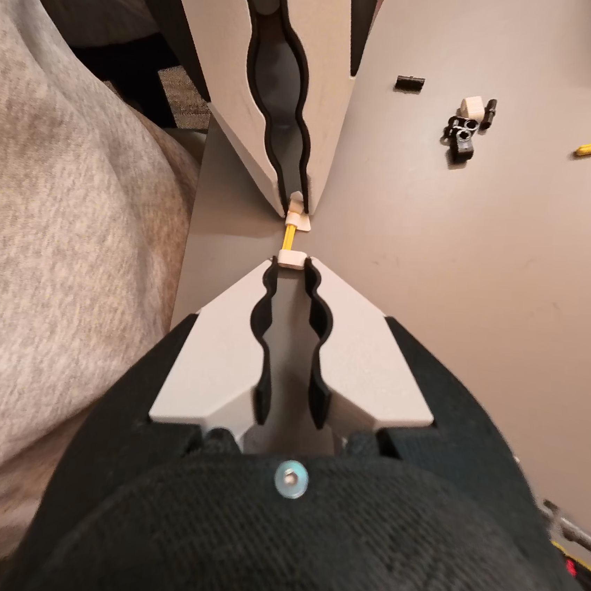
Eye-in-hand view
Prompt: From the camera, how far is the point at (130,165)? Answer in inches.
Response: approx. 7.2in

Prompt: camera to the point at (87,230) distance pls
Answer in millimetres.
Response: approx. 134mm

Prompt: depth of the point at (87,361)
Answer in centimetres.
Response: approx. 13.3cm

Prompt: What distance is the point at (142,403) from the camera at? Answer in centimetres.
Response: approx. 6.7cm

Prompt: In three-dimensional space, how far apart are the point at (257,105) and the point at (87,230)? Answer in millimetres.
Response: approx. 101mm

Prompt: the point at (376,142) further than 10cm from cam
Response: yes

